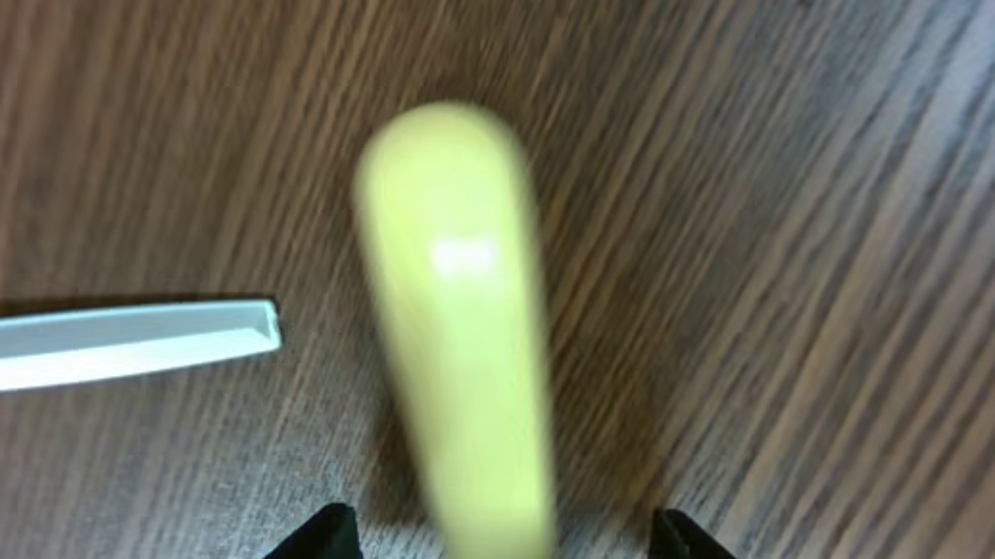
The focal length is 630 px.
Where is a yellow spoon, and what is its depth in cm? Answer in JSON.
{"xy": [442, 177], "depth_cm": 8.2}
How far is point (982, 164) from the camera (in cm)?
8.6
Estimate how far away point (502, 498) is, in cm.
9.2
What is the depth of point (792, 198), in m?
0.089
